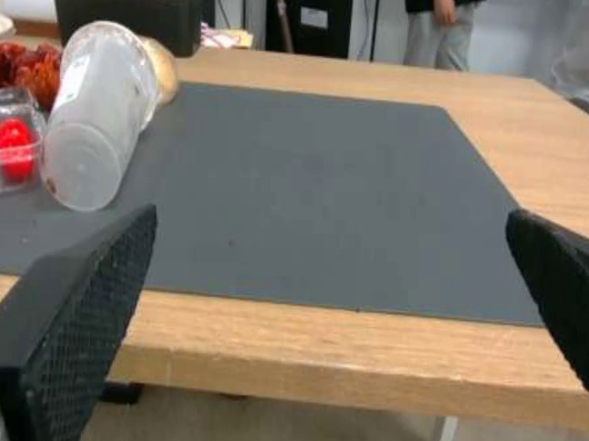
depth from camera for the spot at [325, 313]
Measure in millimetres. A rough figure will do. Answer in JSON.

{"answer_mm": 246}

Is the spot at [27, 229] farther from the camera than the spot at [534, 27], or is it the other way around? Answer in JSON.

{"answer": "spot at [534, 27]"}

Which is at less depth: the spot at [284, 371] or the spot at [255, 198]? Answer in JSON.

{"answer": "spot at [284, 371]"}

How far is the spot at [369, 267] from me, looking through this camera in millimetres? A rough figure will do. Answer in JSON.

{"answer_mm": 283}

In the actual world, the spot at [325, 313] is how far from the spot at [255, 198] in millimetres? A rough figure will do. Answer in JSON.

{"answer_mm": 122}

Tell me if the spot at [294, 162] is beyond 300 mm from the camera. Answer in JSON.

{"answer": true}

